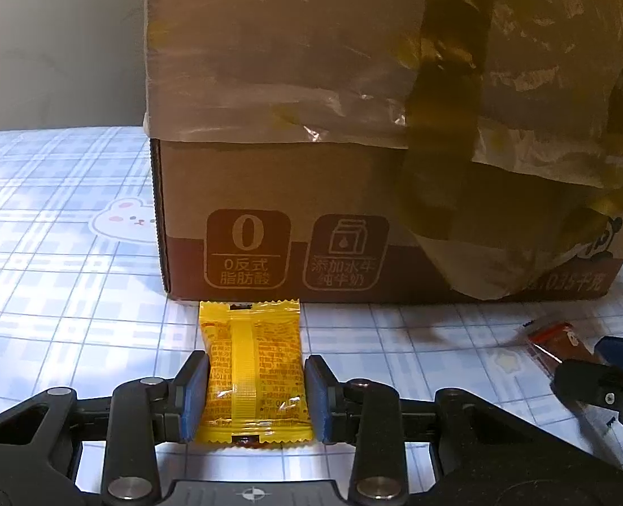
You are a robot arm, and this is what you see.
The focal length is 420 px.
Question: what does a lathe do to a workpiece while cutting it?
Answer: it spins it

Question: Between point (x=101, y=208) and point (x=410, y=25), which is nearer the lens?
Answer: Point (x=410, y=25)

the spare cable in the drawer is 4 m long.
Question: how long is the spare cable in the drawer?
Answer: the spare cable is 4 m long.

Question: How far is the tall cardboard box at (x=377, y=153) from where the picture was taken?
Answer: 17.7 centimetres

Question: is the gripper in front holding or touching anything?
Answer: yes, it has a yellow wrapped packet between its two fingers.

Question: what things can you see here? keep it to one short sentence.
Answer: there's a taped cardboard box, a yellow wrapped packet, a small clear and reddish-brown packet, a checked cloth and some black gripper parts.

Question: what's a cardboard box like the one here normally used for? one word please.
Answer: packaging

